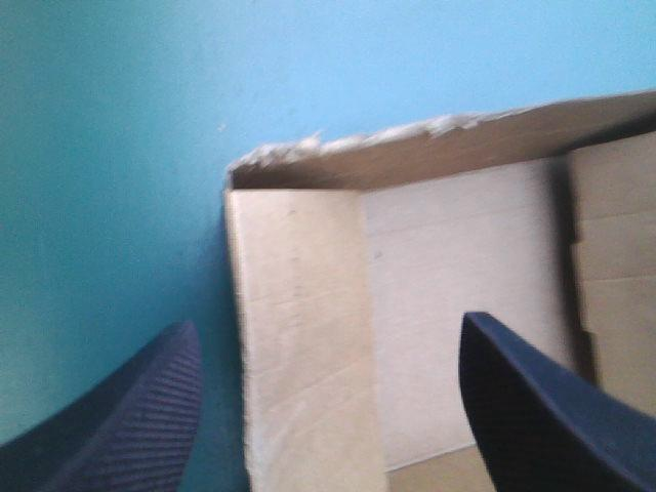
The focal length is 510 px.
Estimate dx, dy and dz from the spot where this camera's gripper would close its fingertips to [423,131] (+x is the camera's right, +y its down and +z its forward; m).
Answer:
(0.044, -0.072, 0.109)

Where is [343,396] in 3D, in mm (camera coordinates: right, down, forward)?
(10, 88, 255)

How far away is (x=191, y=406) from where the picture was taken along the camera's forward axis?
0.363ft

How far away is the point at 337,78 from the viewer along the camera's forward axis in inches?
12.79

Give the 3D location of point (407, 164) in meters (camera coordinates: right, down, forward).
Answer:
(0.046, -0.031, 0.279)

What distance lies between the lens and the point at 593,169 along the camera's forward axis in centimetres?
32.2

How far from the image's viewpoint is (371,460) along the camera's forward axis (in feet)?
0.882

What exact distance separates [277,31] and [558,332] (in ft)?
0.889

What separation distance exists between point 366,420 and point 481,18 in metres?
0.267

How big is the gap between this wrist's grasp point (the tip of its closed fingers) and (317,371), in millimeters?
124

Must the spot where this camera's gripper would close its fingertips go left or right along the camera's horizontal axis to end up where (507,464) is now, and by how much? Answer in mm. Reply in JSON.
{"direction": "right", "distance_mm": 32}

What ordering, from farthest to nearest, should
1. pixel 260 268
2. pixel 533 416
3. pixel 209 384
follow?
pixel 209 384 > pixel 260 268 > pixel 533 416

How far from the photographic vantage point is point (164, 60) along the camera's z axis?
30.4cm

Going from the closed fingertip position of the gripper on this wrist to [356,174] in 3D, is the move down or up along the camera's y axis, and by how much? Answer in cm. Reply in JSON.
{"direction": "up", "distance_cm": 5.7}

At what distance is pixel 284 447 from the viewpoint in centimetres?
21.5

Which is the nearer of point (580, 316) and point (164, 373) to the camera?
point (164, 373)

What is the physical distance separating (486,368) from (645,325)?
0.259 m

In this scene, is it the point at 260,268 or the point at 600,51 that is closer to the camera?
the point at 260,268

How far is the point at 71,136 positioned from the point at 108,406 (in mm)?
252

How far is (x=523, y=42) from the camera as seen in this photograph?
349mm

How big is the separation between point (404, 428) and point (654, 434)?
27.2 cm

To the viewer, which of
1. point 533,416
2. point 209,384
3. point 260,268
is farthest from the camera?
point 209,384

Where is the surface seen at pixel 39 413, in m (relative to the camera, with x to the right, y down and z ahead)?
(-0.158, 0.107, 0.285)

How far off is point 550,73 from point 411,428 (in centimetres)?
25.6

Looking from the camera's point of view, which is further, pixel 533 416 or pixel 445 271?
pixel 445 271

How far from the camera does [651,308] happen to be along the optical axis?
301 millimetres

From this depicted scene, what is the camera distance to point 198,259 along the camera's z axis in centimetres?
30.4
